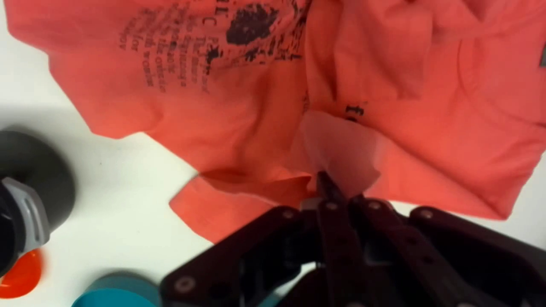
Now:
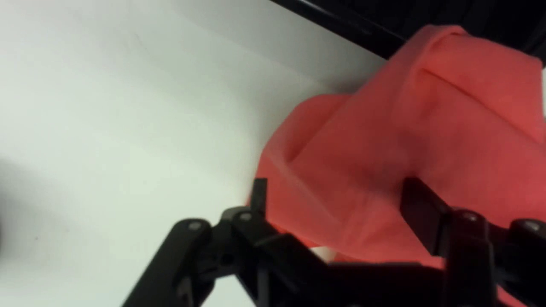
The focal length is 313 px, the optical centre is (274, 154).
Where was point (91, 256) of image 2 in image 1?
[149, 164]
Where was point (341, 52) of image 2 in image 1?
out of view
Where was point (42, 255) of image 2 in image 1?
[114, 176]
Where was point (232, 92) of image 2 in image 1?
out of view
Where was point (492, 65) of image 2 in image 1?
out of view
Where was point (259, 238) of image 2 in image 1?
on the gripper
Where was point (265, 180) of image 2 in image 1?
on the gripper
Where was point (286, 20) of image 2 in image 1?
out of view
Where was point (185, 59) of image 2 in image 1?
out of view
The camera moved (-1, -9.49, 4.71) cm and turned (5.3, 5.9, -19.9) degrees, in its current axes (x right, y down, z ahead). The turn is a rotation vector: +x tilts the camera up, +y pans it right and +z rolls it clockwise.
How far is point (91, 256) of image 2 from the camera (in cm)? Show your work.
In image 1: (149, 164)
Lens distortion: small
Corrected for the turn = (149, 164) rotated by (-5.3, -5.9, 19.9) degrees = (110, 143)
Disparity in y = 143 - 256 = -113 px
Pixels from centre = 143 - 154 = -11 px
Depth = (focal length · move down - pixels from centre · move ahead) / disparity = (313 · (-9.49) - (-11) · 4.71) / (-113) = (-2970.37 - (-51.81)) / (-113) = -2918.56 / (-113) = 25.8 cm
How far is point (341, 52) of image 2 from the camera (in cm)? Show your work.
In image 1: out of view, so can't triangulate
Estimated depth ≈ 21.3 cm
